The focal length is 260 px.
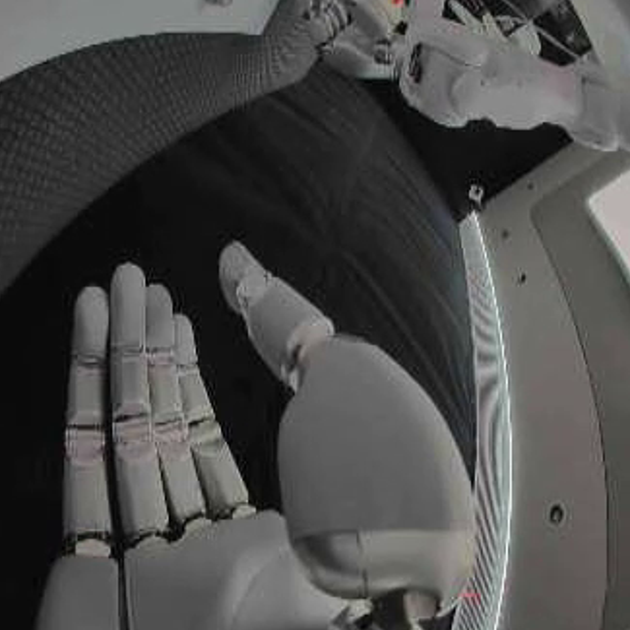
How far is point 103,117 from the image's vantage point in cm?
13.8

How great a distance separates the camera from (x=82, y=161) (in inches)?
5.55

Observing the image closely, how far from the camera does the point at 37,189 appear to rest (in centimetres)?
10.7

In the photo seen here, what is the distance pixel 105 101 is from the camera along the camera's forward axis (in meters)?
0.13

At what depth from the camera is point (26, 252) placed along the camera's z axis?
11.9 cm

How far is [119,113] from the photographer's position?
0.15 m

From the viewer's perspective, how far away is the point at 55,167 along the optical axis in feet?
0.38

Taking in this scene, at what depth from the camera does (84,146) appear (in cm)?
13.5
